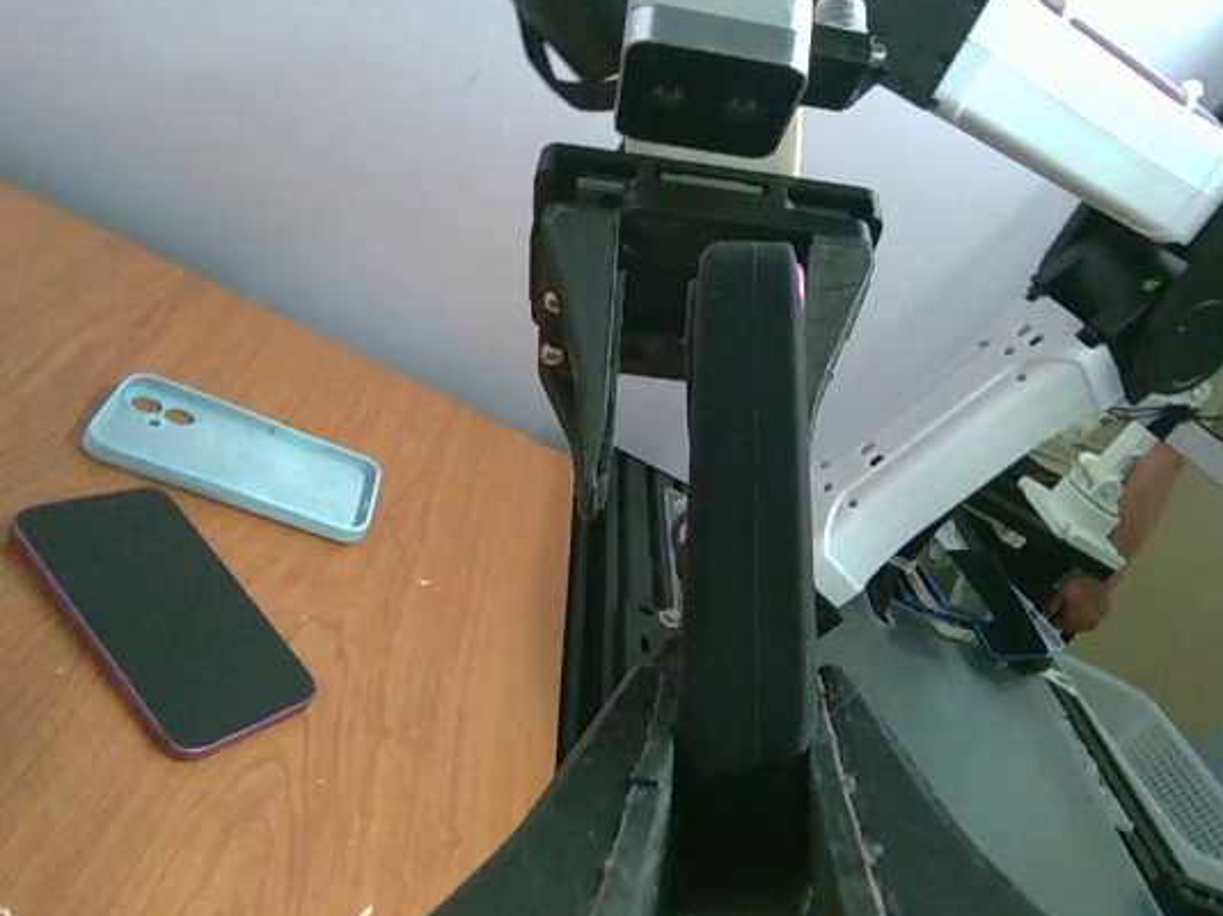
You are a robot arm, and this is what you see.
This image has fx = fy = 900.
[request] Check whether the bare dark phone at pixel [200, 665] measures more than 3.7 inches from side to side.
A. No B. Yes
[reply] A
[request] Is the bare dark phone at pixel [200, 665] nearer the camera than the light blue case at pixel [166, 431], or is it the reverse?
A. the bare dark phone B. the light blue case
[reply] A
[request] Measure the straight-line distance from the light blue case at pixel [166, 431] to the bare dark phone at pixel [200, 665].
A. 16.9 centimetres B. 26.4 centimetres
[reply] A
